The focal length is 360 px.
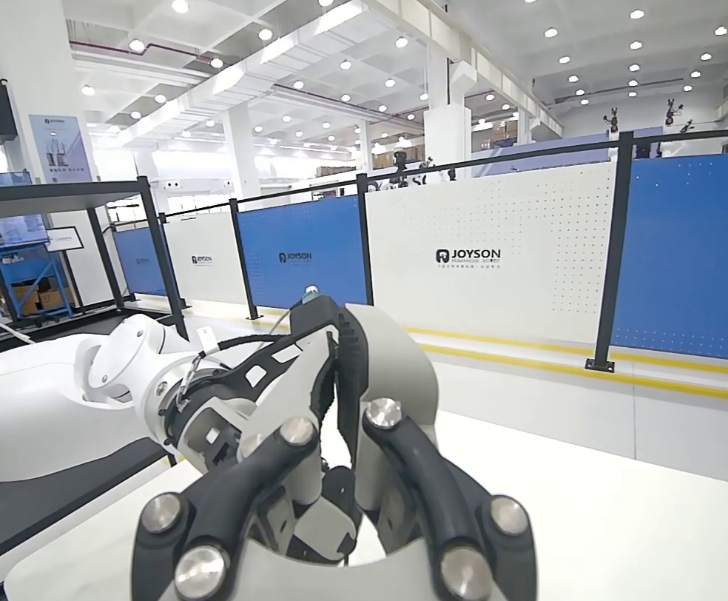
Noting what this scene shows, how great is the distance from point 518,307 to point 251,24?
4.74 m

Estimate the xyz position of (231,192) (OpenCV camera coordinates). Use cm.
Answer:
(-229.6, -179.4, 608.1)

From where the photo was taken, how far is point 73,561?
37.9 cm

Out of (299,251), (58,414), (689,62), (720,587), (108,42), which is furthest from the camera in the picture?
(689,62)

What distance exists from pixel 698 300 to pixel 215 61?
580.9cm

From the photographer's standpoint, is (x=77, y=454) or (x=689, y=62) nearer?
(x=77, y=454)

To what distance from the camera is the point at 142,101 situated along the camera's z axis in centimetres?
534.4

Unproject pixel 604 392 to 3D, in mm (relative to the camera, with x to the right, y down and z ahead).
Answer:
(1116, 442, 1674)

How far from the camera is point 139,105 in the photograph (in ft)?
17.71

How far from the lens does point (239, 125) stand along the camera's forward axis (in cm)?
574.4

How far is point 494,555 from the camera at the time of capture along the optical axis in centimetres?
6.1

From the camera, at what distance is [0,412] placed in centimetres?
24.9

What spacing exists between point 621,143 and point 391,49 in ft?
14.16

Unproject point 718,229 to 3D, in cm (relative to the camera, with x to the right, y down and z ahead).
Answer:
(145.4, -28.8, 144.8)

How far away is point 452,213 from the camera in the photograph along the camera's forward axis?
1968 mm

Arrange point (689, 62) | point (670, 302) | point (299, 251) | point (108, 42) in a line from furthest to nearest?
1. point (689, 62)
2. point (108, 42)
3. point (299, 251)
4. point (670, 302)

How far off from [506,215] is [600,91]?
21.328ft

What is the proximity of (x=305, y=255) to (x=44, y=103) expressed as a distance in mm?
2157

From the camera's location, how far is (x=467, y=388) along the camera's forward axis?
1848 millimetres

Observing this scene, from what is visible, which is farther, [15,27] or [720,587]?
[15,27]

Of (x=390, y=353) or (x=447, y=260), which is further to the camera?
(x=447, y=260)

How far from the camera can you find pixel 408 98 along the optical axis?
612.1cm

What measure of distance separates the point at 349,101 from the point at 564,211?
5.47 metres
